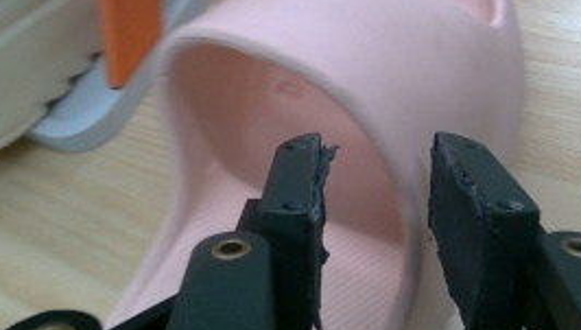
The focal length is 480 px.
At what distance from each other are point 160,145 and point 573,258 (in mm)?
184

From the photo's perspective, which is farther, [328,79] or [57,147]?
[57,147]

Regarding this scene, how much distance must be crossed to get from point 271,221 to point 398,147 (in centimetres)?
3.5

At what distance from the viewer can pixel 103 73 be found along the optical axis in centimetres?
23.5

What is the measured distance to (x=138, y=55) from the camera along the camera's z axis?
227mm

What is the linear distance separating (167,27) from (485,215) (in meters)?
0.209

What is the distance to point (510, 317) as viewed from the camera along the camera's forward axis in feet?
0.237

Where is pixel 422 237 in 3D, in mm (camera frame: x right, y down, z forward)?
(28, 15, 98)

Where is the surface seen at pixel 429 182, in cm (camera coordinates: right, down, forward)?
(2.9, 0.4, 9.7)

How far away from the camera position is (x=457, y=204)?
0.080m

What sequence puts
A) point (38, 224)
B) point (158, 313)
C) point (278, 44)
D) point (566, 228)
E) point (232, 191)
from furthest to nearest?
point (38, 224)
point (232, 191)
point (566, 228)
point (278, 44)
point (158, 313)

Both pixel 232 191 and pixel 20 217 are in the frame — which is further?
pixel 20 217

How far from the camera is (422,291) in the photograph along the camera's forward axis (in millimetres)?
104

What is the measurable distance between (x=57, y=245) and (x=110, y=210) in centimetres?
2.4

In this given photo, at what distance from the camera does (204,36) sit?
0.354 ft

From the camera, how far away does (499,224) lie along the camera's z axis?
0.221 feet

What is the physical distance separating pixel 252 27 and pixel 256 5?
1.2 centimetres

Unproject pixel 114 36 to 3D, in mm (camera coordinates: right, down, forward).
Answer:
(-76, -56, 212)

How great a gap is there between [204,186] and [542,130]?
131 millimetres

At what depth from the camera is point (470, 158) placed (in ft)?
0.276

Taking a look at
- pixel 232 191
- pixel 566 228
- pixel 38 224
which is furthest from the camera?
pixel 38 224

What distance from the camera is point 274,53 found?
105 millimetres

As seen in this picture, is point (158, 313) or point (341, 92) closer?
point (158, 313)
